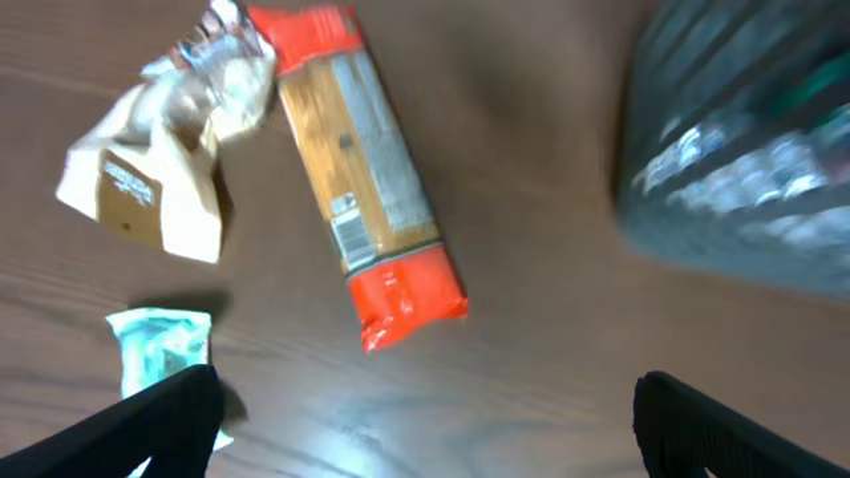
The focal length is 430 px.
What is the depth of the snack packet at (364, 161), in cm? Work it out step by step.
Real size ≈ 8.3 cm
Opposite edges: (310, 180), (405, 148)
Apparent size = √((405 − 310)² + (180 − 148)²) = 100 px
Depth = focal length × real size ÷ apparent size = 430 × 8.3 ÷ 100 = 35.7 cm
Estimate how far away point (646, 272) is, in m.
0.38
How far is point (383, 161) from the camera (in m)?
0.35
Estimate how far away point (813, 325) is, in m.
0.38
